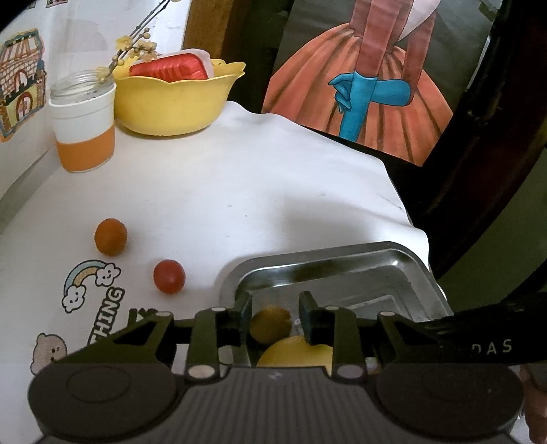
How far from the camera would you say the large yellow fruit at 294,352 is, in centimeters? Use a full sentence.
From where the picture was taken, the large yellow fruit at 294,352 is about 11.8 cm away.

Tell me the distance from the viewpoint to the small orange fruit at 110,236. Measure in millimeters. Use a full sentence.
The small orange fruit at 110,236 has a depth from the camera of 168 mm.

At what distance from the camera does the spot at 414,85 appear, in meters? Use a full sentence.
Relative to the camera, the spot at 414,85 sits at a depth of 0.575 m.

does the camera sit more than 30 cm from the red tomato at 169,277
No.

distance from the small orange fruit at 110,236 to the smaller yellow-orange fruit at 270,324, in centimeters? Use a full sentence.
The 3D distance between the small orange fruit at 110,236 and the smaller yellow-orange fruit at 270,324 comes to 13.9 cm.

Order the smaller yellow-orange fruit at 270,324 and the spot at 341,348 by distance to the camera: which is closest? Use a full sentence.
The smaller yellow-orange fruit at 270,324 and the spot at 341,348 differ in depth, and the closer of them is the spot at 341,348.

